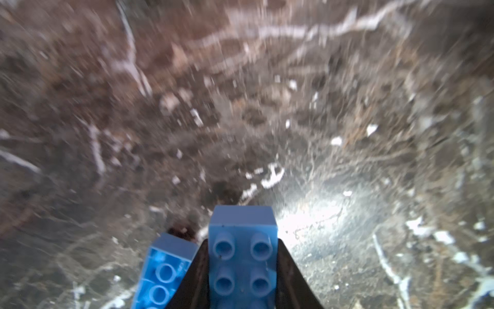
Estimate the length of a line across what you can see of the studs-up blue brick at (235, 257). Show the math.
True size ≈ 3.1 cm
Edge pixels: (209, 257), (276, 257)
Apparent size = 276 - 209 = 67 px
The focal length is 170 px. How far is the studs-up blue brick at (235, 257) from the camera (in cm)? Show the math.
Depth = focal length · true size / apparent size = 170 · 3.1 / 67 = 7.9 cm
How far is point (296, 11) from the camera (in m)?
0.135
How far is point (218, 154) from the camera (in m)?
0.141
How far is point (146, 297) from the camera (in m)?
0.126
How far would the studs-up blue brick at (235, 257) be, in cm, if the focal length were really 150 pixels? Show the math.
Depth = focal length · true size / apparent size = 150 · 3.1 / 67 = 6.9 cm
